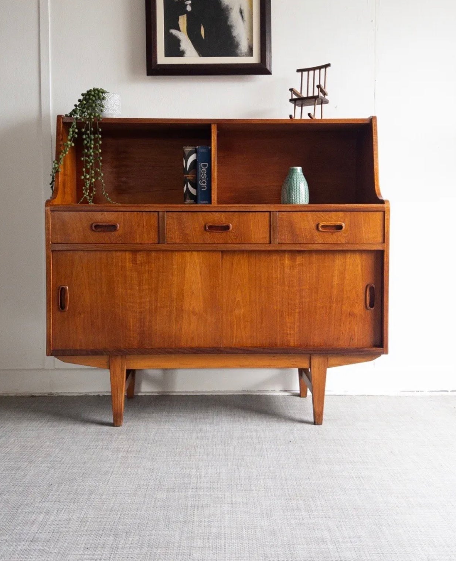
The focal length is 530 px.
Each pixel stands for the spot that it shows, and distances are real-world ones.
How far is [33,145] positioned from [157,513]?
1792 mm

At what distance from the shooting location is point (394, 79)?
254 cm

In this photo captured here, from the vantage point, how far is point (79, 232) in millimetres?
2092

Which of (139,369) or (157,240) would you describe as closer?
(157,240)

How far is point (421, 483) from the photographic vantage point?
177 centimetres

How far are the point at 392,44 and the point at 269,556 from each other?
2263 millimetres

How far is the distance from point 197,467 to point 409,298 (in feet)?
4.54

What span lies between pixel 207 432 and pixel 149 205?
0.95 metres

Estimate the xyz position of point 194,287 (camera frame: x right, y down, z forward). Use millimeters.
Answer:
(-134, 28, 2129)

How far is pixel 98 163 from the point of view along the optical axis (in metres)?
2.46

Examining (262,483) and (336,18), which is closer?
(262,483)

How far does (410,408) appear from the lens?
2.46m

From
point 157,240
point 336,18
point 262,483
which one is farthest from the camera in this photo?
point 336,18

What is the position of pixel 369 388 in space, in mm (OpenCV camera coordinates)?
(700, 531, 2658)

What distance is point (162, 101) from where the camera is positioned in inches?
99.3

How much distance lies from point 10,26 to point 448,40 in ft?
6.82

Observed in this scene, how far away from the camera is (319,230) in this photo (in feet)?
6.94

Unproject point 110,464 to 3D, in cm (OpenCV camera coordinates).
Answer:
(-42, 65, 188)

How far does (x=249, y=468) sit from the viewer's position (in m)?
1.86

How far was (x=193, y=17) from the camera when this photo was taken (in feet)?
8.08

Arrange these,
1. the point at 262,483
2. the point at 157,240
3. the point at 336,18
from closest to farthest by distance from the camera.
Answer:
the point at 262,483 < the point at 157,240 < the point at 336,18

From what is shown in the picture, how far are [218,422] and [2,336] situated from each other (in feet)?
3.85
